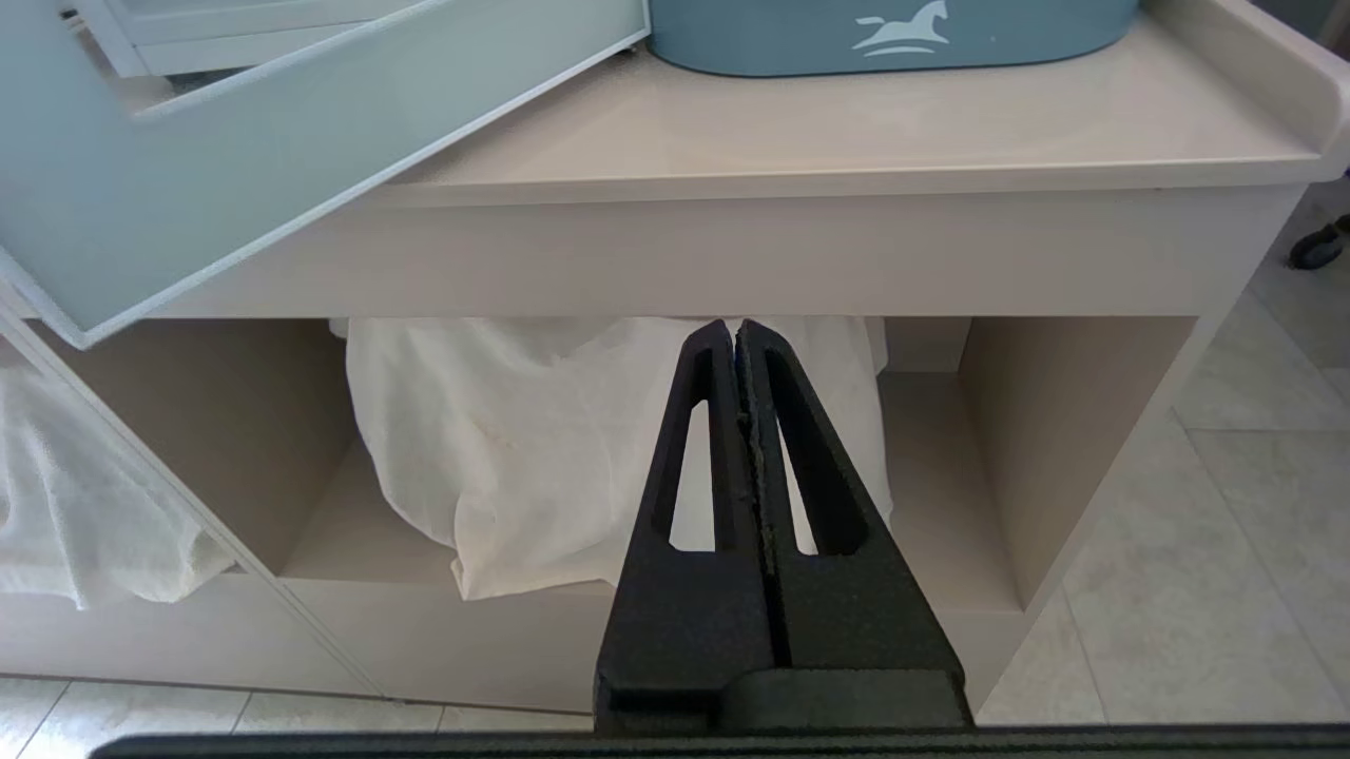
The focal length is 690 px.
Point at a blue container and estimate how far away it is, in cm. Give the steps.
Position in the image: (743, 38)
Edges: (652, 38), (1120, 38)
Span in pixels = 1120 − 652 = 468 px
Real span ≈ 29.9 cm
Distance = focal length × real span ÷ span in pixels = 690 × 29.9 ÷ 468 = 44.1 cm
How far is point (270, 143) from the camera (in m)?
0.298
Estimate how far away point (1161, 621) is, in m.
1.074
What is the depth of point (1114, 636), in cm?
106.4
